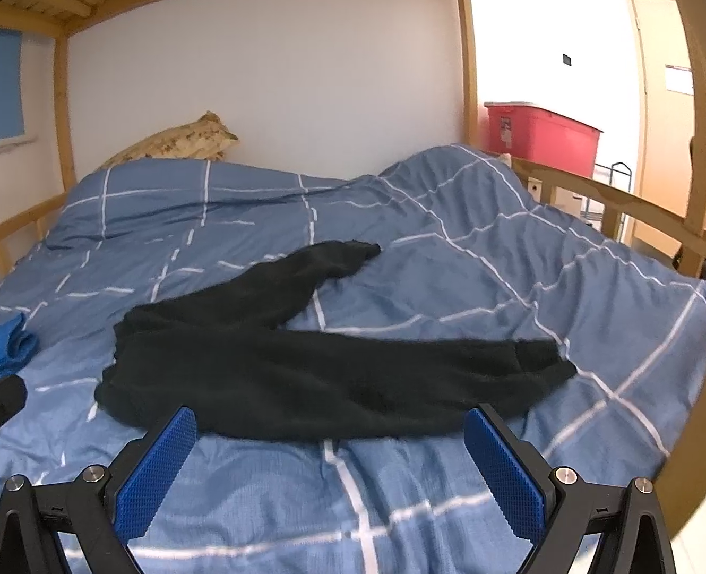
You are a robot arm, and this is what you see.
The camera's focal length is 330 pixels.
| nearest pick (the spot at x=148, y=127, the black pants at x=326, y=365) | the black pants at x=326, y=365 |
